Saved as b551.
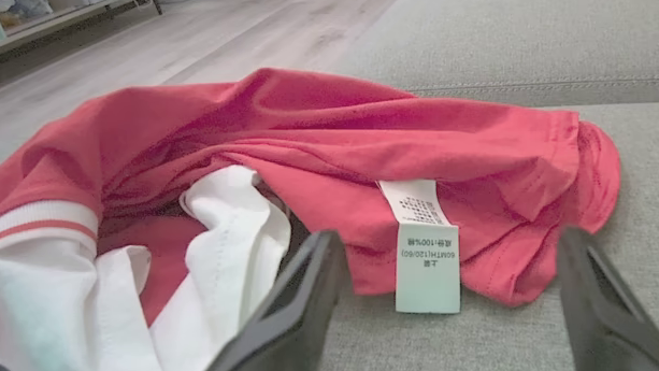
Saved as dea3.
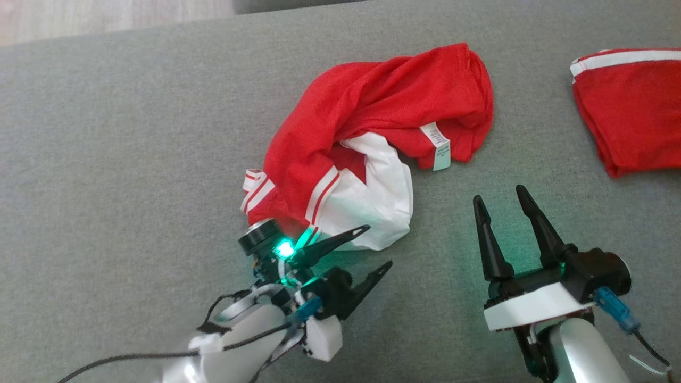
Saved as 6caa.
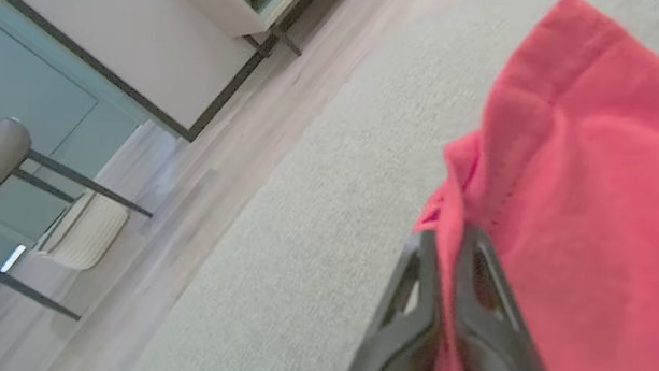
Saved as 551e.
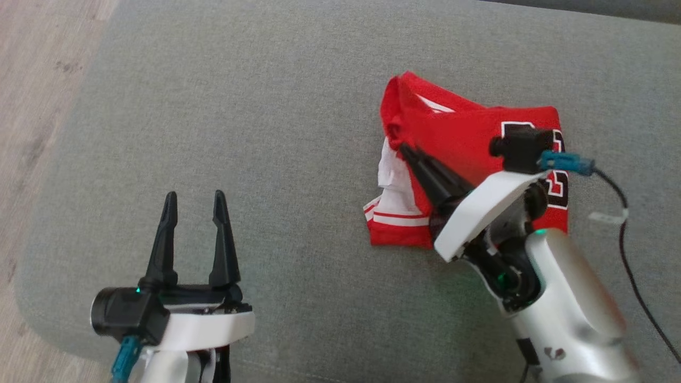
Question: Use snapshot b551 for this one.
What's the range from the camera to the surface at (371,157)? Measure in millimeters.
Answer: 224

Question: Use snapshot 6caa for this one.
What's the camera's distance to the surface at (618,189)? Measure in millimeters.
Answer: 122

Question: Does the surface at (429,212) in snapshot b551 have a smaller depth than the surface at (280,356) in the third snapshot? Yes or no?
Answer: Yes

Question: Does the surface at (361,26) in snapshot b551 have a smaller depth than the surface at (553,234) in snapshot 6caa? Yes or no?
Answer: No

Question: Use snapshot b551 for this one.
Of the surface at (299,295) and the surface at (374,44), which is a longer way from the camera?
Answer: surface at (374,44)

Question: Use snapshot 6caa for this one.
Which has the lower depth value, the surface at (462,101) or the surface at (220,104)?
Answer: surface at (462,101)

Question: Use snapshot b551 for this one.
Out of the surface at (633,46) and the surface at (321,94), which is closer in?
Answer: surface at (321,94)

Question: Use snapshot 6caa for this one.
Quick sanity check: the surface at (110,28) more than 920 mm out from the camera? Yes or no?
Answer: Yes

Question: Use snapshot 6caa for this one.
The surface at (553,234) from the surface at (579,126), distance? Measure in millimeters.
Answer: 32

